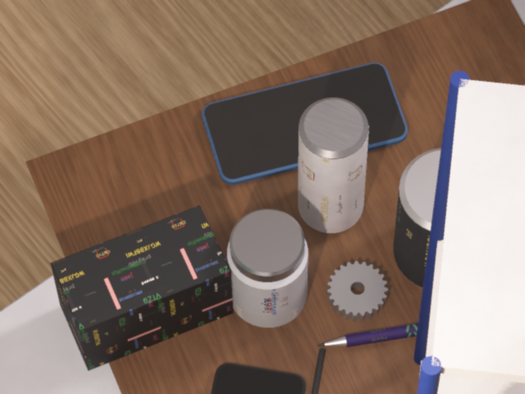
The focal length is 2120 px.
- What distance is the box at pixel [143, 287] from the camera at?
- 1.61m
- How far away from the viewer does the phone at pixel [274, 114] sit?
- 1.75m
- Could you estimate how far the can at pixel [332, 164] is from the camera?
- 1.60m
- Need the closer of the surface at [340, 31] and the gear at pixel [352, 300] to the camera.
- the gear at pixel [352, 300]
- Which is farther away in this picture, the surface at [29, 332] or the surface at [523, 132]?
- the surface at [29, 332]
- Where along the depth axis is the surface at [219, 115], counting from the camera?
- 1.76m
- distance from camera to the surface at [44, 341]?
- 1.67m
